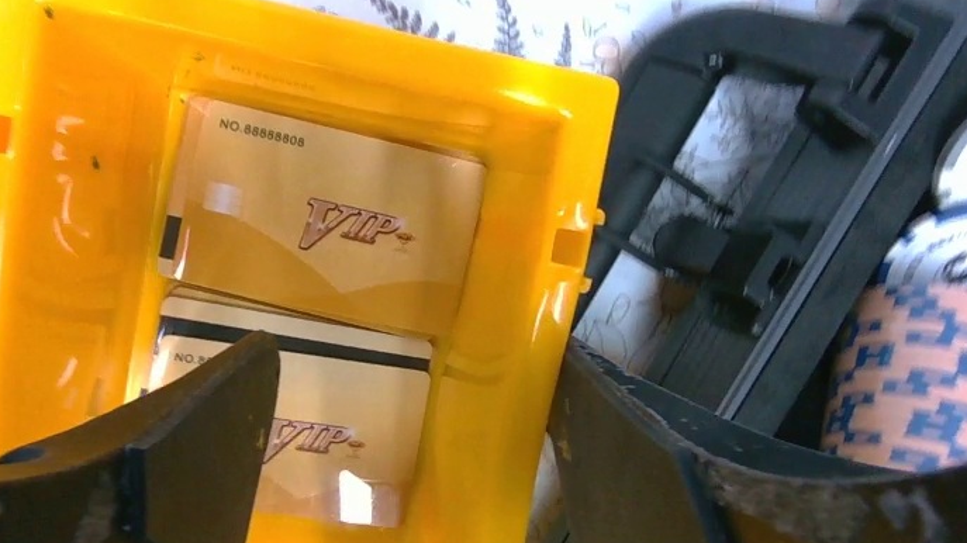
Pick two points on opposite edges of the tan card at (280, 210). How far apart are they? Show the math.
Actual size ≈ 7.7 cm
Edge pixels: (173, 186), (467, 253)
Size in pixels = √((467 - 173)² + (253 - 186)²) = 302 px
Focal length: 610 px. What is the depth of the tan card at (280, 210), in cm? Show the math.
Distance = focal length × actual size / size in pixels = 610 × 7.7 / 302 = 15.6 cm
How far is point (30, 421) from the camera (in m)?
0.128
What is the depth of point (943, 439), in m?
0.136
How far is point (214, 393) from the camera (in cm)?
10.7
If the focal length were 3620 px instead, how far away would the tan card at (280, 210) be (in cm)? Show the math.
Distance = focal length × actual size / size in pixels = 3620 × 7.7 / 302 = 92.3 cm
